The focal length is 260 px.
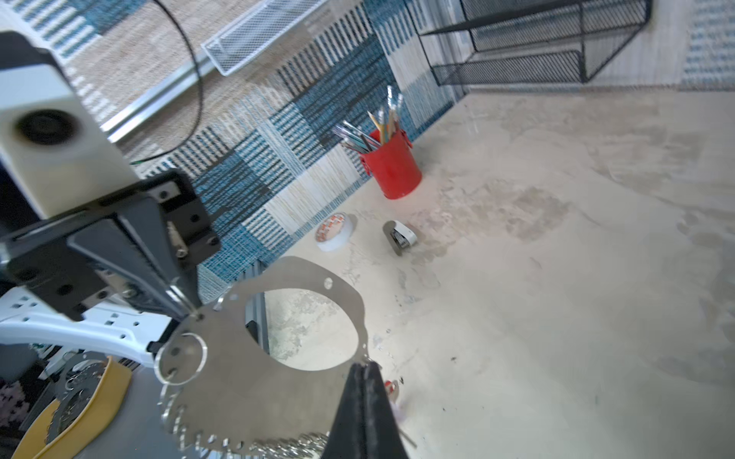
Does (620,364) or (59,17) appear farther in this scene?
(59,17)

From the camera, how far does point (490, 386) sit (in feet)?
0.842

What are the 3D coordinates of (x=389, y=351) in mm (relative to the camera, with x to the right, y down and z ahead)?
(35, 151, 338)

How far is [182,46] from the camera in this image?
0.493 metres

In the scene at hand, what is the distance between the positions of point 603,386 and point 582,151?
305 mm

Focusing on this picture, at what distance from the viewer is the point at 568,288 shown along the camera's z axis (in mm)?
276

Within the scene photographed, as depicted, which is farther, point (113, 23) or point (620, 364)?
point (113, 23)

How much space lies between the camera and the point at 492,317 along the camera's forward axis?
0.974 ft

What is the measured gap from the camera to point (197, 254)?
0.177m

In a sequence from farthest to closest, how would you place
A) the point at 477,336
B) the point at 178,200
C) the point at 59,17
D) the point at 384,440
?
1. the point at 59,17
2. the point at 477,336
3. the point at 178,200
4. the point at 384,440

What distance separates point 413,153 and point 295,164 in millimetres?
300

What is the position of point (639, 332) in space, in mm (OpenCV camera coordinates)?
(242, 86, 225)

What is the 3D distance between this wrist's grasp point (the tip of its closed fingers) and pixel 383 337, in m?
0.279

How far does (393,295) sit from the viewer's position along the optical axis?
0.393 metres

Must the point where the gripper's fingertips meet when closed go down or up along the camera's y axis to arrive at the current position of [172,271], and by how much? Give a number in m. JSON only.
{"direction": "up", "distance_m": 0.028}

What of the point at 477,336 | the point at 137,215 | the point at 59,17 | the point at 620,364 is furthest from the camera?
the point at 59,17

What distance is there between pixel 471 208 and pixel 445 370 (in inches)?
9.40

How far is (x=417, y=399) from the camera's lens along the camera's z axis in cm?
28.4

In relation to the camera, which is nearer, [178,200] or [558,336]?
[178,200]

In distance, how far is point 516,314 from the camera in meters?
0.286

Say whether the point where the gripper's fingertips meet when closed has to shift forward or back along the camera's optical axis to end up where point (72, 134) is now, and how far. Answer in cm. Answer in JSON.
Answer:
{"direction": "forward", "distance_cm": 2.9}

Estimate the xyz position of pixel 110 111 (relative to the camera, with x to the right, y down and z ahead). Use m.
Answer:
(-0.482, -0.207, 0.491)

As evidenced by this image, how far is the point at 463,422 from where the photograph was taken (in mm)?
250

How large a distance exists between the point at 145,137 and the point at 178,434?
0.601 m

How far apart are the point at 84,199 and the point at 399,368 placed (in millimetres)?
321

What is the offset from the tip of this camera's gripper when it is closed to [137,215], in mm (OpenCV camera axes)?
(-137, -57, 60)

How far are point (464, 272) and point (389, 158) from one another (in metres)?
0.245
